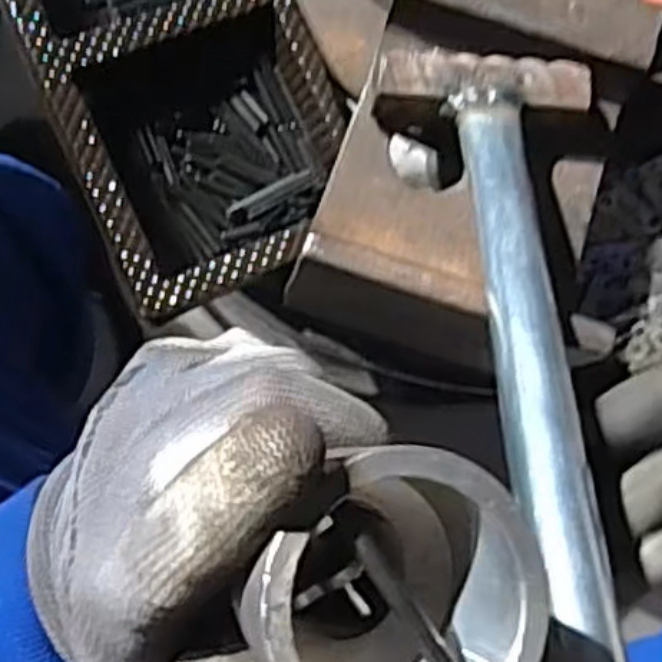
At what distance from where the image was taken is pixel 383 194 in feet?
1.214

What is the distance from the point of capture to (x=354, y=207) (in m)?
0.366

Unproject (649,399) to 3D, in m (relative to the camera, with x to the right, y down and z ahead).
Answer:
(0.098, 0.020, 0.305)

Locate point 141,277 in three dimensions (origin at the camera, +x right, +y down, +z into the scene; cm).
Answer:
(-7.7, -2.3, 38.0)

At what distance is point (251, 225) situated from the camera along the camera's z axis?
41.5cm

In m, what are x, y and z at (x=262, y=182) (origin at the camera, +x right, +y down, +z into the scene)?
(-0.031, -0.067, 0.420)

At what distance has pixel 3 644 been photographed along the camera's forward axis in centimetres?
27.3

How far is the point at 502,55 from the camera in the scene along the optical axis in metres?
0.361

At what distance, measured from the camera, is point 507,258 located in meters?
0.297

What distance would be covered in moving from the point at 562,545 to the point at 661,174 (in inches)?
9.81

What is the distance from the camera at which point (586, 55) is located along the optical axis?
0.360m

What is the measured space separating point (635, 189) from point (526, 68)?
0.107 m

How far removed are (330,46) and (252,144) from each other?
5.6 centimetres

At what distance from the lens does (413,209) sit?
14.57 inches

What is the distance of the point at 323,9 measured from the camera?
1.379 feet
